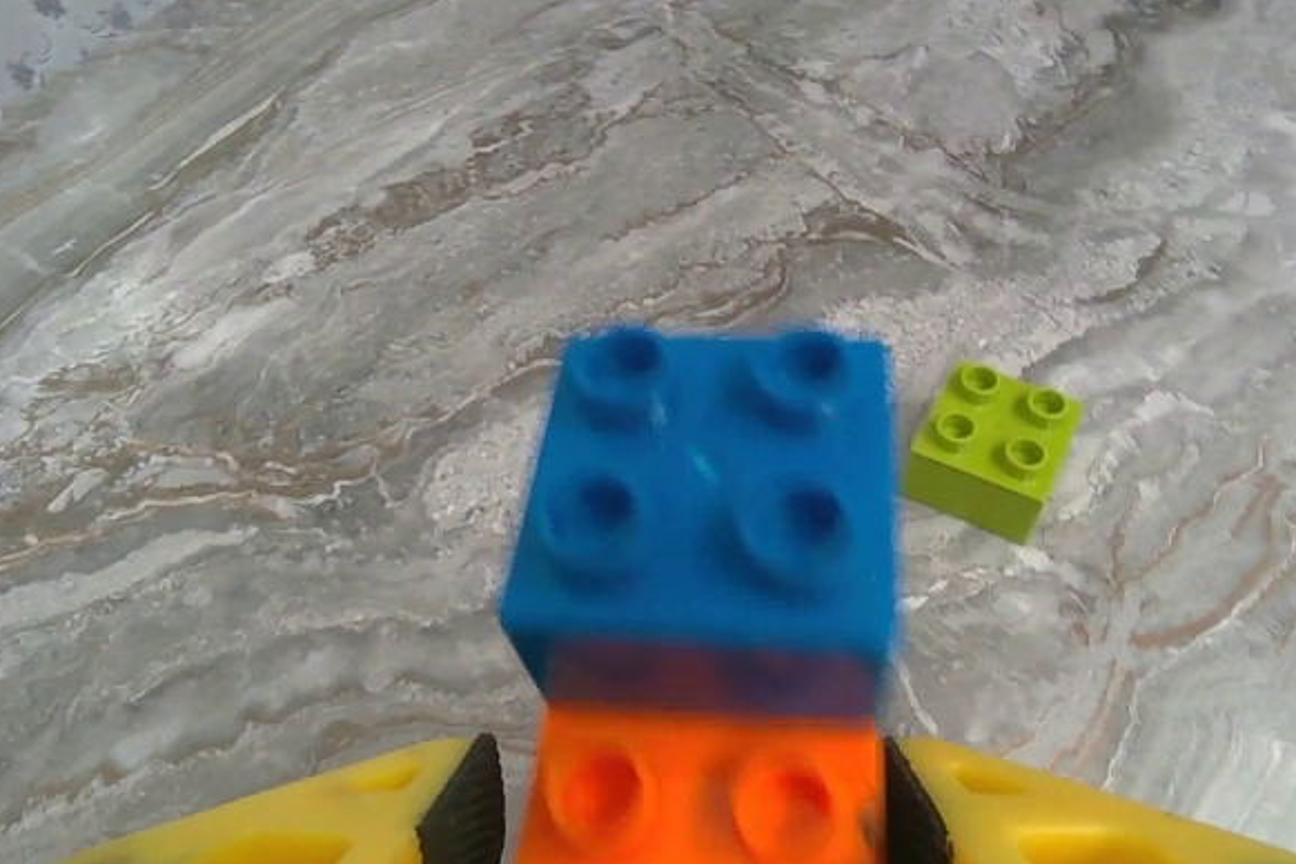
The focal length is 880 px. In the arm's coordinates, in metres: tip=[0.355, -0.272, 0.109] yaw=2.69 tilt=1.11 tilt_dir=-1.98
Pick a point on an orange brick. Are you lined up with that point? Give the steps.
Orange brick: at (707, 811)
Where the gripper would land if lowered straight down: (684, 786)
Gap right in the picture: about 0.003 m
Gap up in the picture: about -0.009 m
Picture right, in the arm's axes = (cos(yaw), sin(yaw)) = (cos(2.69), sin(2.69)) = (-0.900, 0.436)
Picture up, in the arm's axes = (-sin(yaw), cos(yaw)) = (-0.436, -0.900)
Move = gap right * picture right + gap up * picture up = 0.003 * (-0.900, 0.436) + (-0.009) * (-0.436, -0.900) = (0.001, 0.009) m
New position = tip + move = (0.355, -0.272) + (0.001, 0.009) = (0.356, -0.263) m
Distance to move = sqrt(0.001^2 + 0.009^2) = 0.009 m
Lined up (within 0.02 m)? 0.009 < 0.02, so yes
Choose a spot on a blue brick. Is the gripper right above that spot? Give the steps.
Blue brick: at (702, 491)
Where the gripper would land if lowered straight down: (684, 786)
Gap right in the picture: about 0.005 m
Gap up in the picture: about 0.013 m
Picture right, in the arm's axes = (cos(yaw), sin(yaw)) = (cos(2.69), sin(2.69)) = (-0.900, 0.436)
Picture up, in the arm's axes = (-sin(yaw), cos(yaw)) = (-0.436, -0.900)
Move = gap right * picture right + gap up * picture up = 0.005 * (-0.900, 0.436) + 0.013 * (-0.436, -0.900) = (-0.010, -0.010) m
New position = tip + move = (0.355, -0.272) + (-0.010, -0.010) = (0.345, -0.282) m
Distance to move = sqrt((-0.010)^2 + (-0.010)^2) = 0.014 m
Lined up (within 0.02 m)? 0.014 < 0.02, so yes
